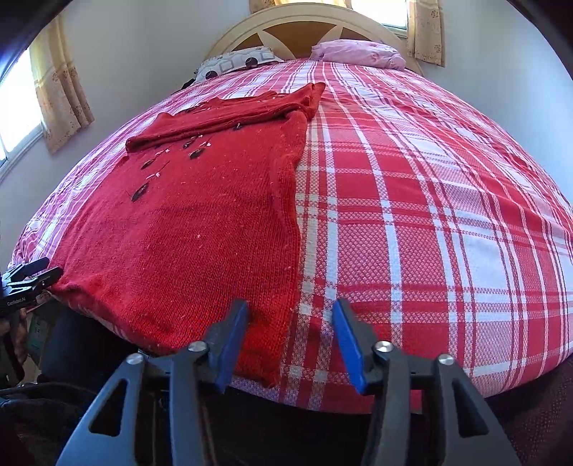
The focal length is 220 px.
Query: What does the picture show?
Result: Robot grippers are next to a bed with a plaid cover, a red cloth and two pillows.
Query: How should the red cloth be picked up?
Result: Pinch an edge and lift gently.
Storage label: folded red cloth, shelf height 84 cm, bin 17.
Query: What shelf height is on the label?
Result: 84 cm
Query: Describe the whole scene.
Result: A bed with a red and white plaid cover stands against a curved beige headboard, with two pillows at the far end. A plain red cloth with a few dark marks lies over the left part of the bed. Black gripper fingers show at the bottom, another dark gripper is at the left edge, and there are windows with beige curtains.
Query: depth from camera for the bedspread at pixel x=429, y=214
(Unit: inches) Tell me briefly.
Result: 5.7 inches from the camera.
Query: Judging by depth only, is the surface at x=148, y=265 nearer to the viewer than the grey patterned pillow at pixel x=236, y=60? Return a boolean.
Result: True
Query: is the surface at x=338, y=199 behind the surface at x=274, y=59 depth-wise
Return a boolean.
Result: False
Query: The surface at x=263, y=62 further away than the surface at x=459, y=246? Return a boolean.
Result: True
